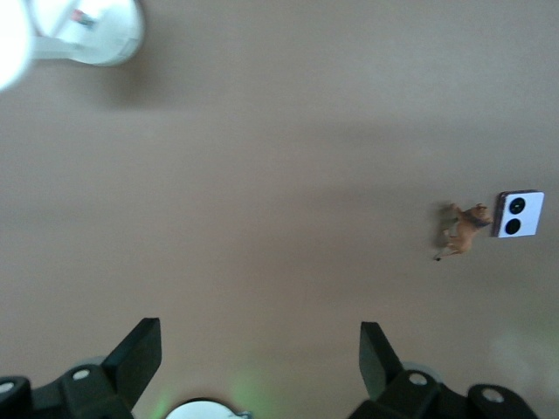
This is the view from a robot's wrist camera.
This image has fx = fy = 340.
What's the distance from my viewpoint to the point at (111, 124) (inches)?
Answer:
It's 19.4 in away.
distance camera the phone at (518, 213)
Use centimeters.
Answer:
60.4 cm from the camera.
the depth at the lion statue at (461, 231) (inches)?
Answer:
Roughly 22.5 in.
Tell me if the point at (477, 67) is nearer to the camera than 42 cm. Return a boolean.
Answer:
false
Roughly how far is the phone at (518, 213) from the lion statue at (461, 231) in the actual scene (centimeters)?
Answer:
Around 12.9 cm.
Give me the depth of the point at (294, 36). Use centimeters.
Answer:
It's about 48.4 cm away.
